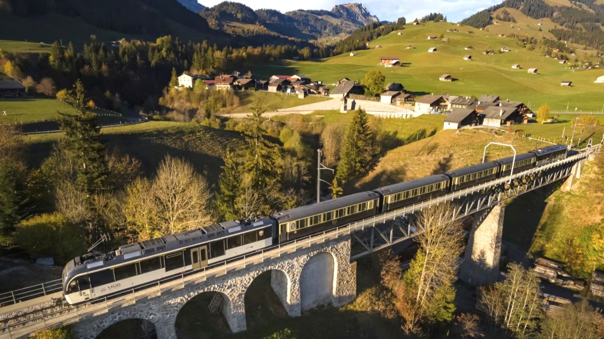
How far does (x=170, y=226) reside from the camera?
1163 inches

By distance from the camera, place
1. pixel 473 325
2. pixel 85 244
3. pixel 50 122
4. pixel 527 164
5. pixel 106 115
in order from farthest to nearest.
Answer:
pixel 106 115, pixel 50 122, pixel 527 164, pixel 473 325, pixel 85 244

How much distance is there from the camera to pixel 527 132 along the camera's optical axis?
6719cm

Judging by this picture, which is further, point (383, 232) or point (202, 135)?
point (202, 135)

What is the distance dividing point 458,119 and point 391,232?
1914 inches

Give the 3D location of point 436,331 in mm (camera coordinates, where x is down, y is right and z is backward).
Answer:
(16343, 13587, -32219)

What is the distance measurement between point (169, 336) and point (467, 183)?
3458 centimetres

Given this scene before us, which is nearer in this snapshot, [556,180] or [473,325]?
[473,325]

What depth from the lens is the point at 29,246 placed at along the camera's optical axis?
2511cm

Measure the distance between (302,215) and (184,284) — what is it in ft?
34.0

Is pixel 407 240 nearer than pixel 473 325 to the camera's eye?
No

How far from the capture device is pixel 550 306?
34.8 metres

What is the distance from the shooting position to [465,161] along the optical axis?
193ft

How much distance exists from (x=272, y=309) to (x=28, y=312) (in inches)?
661

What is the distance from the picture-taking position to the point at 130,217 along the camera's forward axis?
29844 millimetres

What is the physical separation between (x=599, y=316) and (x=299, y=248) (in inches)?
1161

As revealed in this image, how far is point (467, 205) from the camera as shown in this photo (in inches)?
1522

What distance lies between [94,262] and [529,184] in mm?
51734

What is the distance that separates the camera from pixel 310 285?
28.9 metres

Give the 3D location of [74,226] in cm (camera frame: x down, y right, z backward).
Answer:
(489, -1966, -2761)

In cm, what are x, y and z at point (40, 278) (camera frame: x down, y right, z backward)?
(805, -1931, -2361)

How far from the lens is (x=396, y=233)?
140 feet

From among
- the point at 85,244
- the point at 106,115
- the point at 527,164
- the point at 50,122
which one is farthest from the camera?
the point at 106,115
